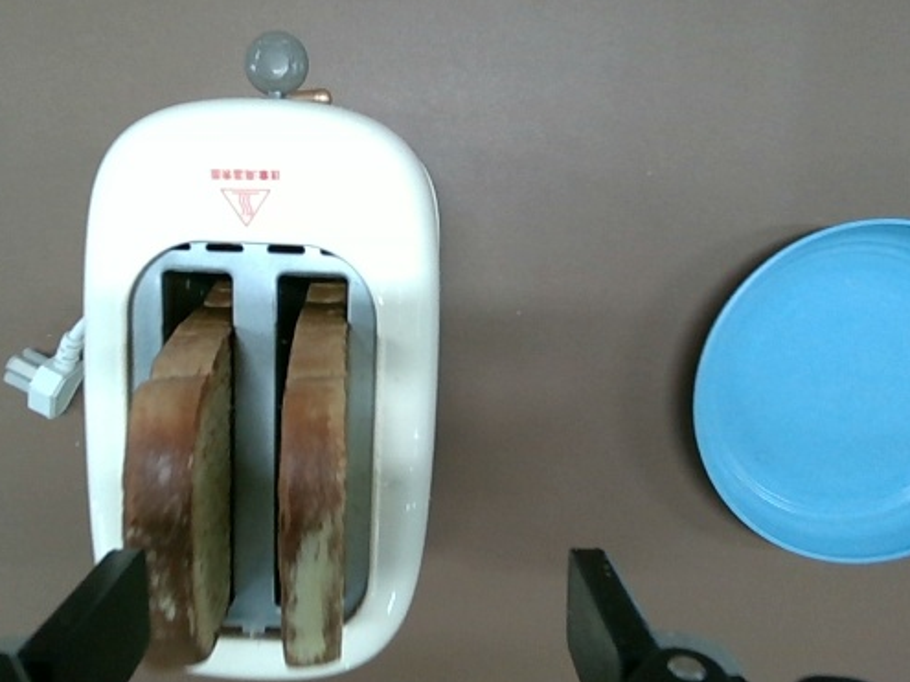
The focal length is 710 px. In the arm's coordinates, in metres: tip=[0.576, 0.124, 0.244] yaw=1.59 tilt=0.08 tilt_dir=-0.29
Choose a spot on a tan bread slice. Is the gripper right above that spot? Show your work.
Tan bread slice: at (311, 478)
Spot straight below the gripper: (383, 423)
Gap right in the picture ≈ -0.016 m
Gap up in the picture ≈ 0.005 m, after correcting for the viewing angle (in raw pixels, the point is below the landing spot)
Picture right, in the arm's axes = (cos(yaw), sin(yaw)) = (cos(1.59), sin(1.59)) = (-0.019, 1.000)
Picture up, in the arm's axes = (-sin(yaw), cos(yaw)) = (-1.000, -0.019)
Move = gap right * picture right + gap up * picture up = -0.016 * (-0.019, 1.000) + 0.005 * (-1.000, -0.019) = (-0.005, -0.016) m
Target = tip + move = (0.576, 0.124) + (-0.005, -0.016) = (0.571, 0.108) m
Length of the move = sqrt((-0.005)^2 + (-0.016)^2) = 0.017 m
Lined up (within 0.02 m)? 0.017 < 0.02, so yes
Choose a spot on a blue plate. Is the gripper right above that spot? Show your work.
Blue plate: at (842, 386)
Spot straight below the gripper: (383, 423)
Gap right in the picture ≈ 0.260 m
Gap up in the picture ≈ -0.038 m, after correcting for the viewing angle (in raw pixels, the point is above the landing spot)
Picture right, in the arm's axes = (cos(yaw), sin(yaw)) = (cos(1.59), sin(1.59)) = (-0.019, 1.000)
Picture up, in the arm's axes = (-sin(yaw), cos(yaw)) = (-1.000, -0.019)
Move = gap right * picture right + gap up * picture up = 0.260 * (-0.019, 1.000) + (-0.038) * (-1.000, -0.019) = (0.033, 0.261) m
Target = tip + move = (0.576, 0.124) + (0.033, 0.261) = (0.609, 0.385) m
Length of the move = sqrt(0.033^2 + 0.261^2) = 0.263 m
Lined up (within 0.02 m)? 0.263 >= 0.02, so no
